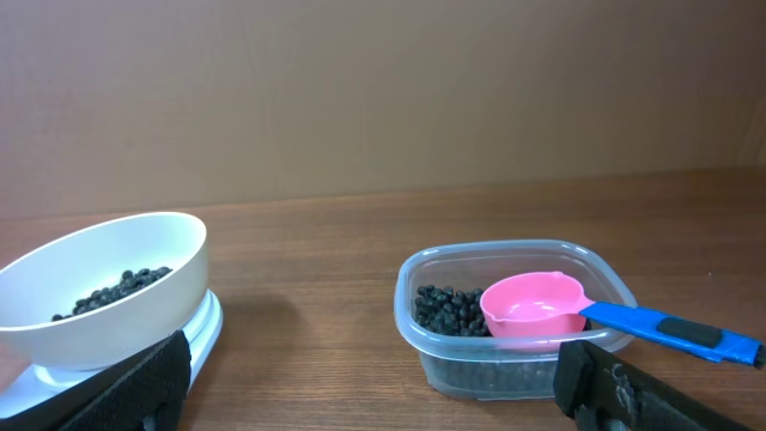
How far the fingers are from the scoop handle?
A: 374 mm
B: 264 mm
C: 529 mm
D: 187 mm
D
How far the fingers are from the blue-handled pink plastic scoop?
A: 114 mm
B: 480 mm
C: 234 mm
C
How far the fingers are from the white bowl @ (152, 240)?
A: 551 mm
B: 380 mm
B
